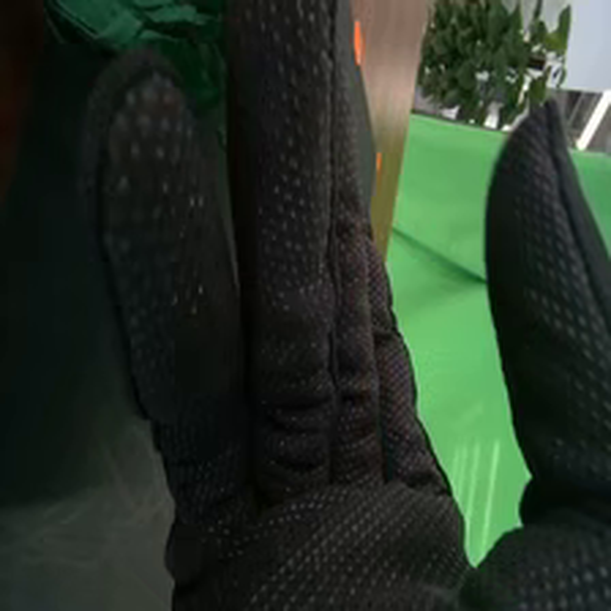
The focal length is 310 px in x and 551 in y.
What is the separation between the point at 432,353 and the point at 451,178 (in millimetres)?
455

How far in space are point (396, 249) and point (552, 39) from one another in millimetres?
2550

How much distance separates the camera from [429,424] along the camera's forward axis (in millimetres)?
1227

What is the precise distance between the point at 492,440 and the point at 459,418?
0.387ft

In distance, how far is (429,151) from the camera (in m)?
1.429

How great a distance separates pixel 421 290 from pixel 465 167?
0.364m

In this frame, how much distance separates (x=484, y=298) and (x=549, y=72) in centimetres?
252.9

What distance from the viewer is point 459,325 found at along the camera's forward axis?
1269 mm

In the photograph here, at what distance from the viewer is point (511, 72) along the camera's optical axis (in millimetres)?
2838

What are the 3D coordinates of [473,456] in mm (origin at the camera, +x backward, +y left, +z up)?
(-1160, -625, -328)

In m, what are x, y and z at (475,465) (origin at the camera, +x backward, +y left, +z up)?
(-1.152, -0.631, -0.343)

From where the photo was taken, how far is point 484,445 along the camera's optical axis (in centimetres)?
115.6

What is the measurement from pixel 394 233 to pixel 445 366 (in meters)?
0.415

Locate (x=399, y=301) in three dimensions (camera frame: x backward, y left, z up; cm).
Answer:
(-136.7, -40.5, 0.5)

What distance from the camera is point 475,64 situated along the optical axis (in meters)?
2.855

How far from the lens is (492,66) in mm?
2832

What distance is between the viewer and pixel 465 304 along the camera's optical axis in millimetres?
1280

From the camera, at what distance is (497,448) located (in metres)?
1.143
